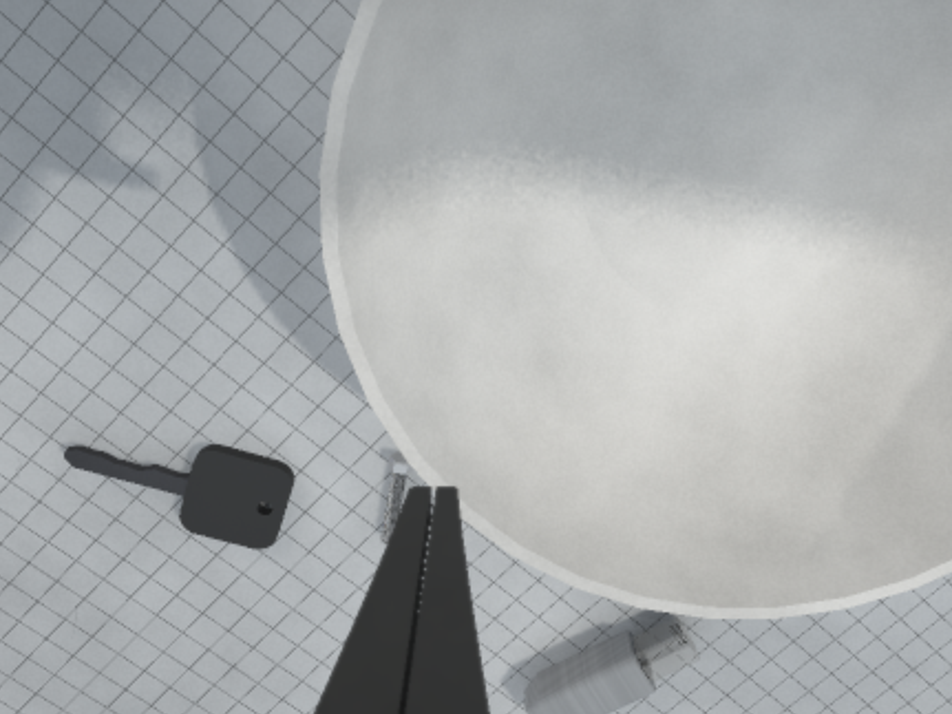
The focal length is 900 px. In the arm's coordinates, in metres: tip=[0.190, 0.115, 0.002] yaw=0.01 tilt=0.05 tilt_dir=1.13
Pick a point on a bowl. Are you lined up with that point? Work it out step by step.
Bowl: pixel (787, 166)
Spot straight below the gripper: (454, 306)
Error right in the picture ≈ 0.080 m
Error up in the picture ≈ 0.029 m
Picture right, in the arm's axes = (cos(yaw), sin(yaw)) = (cos(0.01), sin(0.01)) = (1.000, 0.010)
Picture up, in the arm's axes = (-sin(yaw), cos(yaw)) = (-0.010, 1.000)
Move = error right × picture right + error up × picture up = 0.080 × (1.000, 0.010) + 0.029 × (-0.010, 1.000) = (0.080, 0.030) m
Goal = tip + move = (0.190, 0.115) + (0.080, 0.030) = (0.270, 0.145) m
Length of the move = √(0.080² + 0.030²) = 0.085 m
Lined up (within 0.02 m)? 0.085 ≥ 0.02, so no
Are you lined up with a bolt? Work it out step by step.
Bolt: pixel (394, 494)
Spot straight below the gripper: (454, 306)
Error right in the picture ≈ -0.018 m
Error up in the picture ≈ -0.060 m
Picture right, in the arm's axes = (cos(yaw), sin(yaw)) = (cos(0.01), sin(0.01)) = (1.000, 0.010)
Picture up, in the arm's axes = (-sin(yaw), cos(yaw)) = (-0.010, 1.000)
Move = error right × picture right + error up × picture up = -0.018 × (1.000, 0.010) + (-0.060) × (-0.010, 1.000) = (-0.017, -0.060) m
Goal = tip + move = (0.190, 0.115) + (-0.017, -0.060) = (0.173, 0.055) m
Length of the move = √((-0.017)² + (-0.060)²) = 0.062 m
Lined up (within 0.02 m)? 0.062 ≥ 0.02, so no
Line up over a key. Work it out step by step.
Key: pixel (210, 489)
Spot straight below the gripper: (454, 306)
Error right in the picture ≈ -0.066 m
Error up in the picture ≈ -0.058 m
Picture right, in the arm's axes = (cos(yaw), sin(yaw)) = (cos(0.01), sin(0.01)) = (1.000, 0.010)
Picture up, in the arm's axes = (-sin(yaw), cos(yaw)) = (-0.010, 1.000)
Move = error right × picture right + error up × picture up = -0.066 × (1.000, 0.010) + (-0.058) × (-0.010, 1.000) = (-0.065, -0.059) m
Goal = tip + move = (0.190, 0.115) + (-0.065, -0.059) = (0.125, 0.056) m
Length of the move = √((-0.065)² + (-0.059)²) = 0.088 m
Lined up before moving (within 0.02 m)? 0.088 ≥ 0.02, so no
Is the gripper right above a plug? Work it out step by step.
Plug: pixel (606, 677)
Spot straight below the gripper: (454, 306)
Error right in the picture ≈ 0.041 m
Error up in the picture ≈ -0.114 m
Picture right, in the arm's axes = (cos(yaw), sin(yaw)) = (cos(0.01), sin(0.01)) = (1.000, 0.010)
Picture up, in the arm's axes = (-sin(yaw), cos(yaw)) = (-0.010, 1.000)
Move = error right × picture right + error up × picture up = 0.041 × (1.000, 0.010) + (-0.114) × (-0.010, 1.000) = (0.042, -0.114) m
Goal = tip + move = (0.190, 0.115) + (0.042, -0.114) = (0.232, 0.001) m
Length of the move = √(0.042² + (-0.114)²) = 0.121 m
Lined up (within 0.02 m)? 0.121 ≥ 0.02, so no
